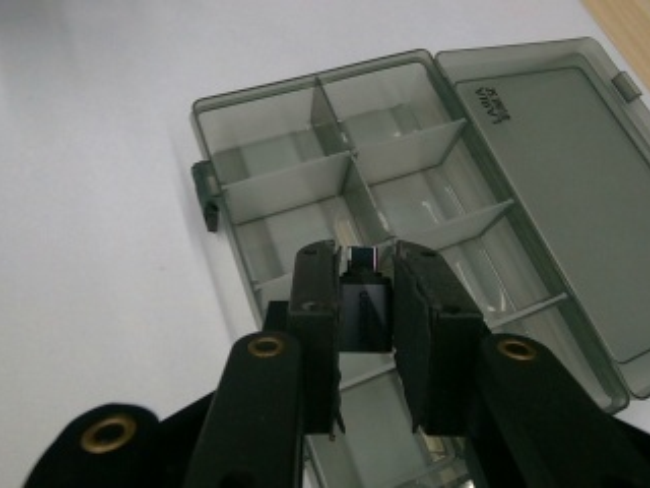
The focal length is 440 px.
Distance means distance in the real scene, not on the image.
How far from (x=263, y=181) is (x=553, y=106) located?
0.641 ft

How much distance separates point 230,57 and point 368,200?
14.4 cm

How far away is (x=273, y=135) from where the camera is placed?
0.25m

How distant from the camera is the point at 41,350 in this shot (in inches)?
7.99

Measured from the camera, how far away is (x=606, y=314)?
230 mm

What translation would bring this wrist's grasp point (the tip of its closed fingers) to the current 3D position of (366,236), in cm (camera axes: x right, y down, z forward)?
(1.4, -1.0, 11.6)

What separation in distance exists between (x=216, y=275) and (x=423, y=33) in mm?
213

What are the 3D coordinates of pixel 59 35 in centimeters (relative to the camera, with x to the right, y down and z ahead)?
(-16.4, -12.9, 27.0)

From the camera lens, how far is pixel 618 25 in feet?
1.10

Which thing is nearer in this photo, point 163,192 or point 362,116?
point 163,192

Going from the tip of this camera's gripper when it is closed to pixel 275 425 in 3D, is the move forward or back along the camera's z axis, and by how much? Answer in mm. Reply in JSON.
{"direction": "back", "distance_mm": 63}

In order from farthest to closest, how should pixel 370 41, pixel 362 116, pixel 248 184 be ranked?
pixel 370 41 > pixel 362 116 > pixel 248 184

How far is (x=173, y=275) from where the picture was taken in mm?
221

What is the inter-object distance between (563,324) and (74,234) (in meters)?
0.24

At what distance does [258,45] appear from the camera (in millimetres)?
281

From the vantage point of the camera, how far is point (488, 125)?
0.26m

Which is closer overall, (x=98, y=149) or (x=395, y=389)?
(x=395, y=389)

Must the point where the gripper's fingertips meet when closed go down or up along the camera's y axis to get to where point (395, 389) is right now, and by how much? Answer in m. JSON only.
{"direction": "down", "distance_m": 0.062}

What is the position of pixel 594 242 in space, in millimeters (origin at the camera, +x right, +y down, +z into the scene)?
(149, -1, 246)

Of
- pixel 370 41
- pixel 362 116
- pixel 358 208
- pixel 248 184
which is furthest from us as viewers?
pixel 370 41

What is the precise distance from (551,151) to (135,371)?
25.9 centimetres

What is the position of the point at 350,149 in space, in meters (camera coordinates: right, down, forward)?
(0.012, -0.045, 0.210)

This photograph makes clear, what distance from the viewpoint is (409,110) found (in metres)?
0.27

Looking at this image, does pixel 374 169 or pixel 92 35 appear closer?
pixel 374 169

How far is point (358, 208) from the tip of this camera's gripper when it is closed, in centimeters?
11.5

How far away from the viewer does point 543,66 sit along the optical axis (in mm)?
283

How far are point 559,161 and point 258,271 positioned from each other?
18.8 cm
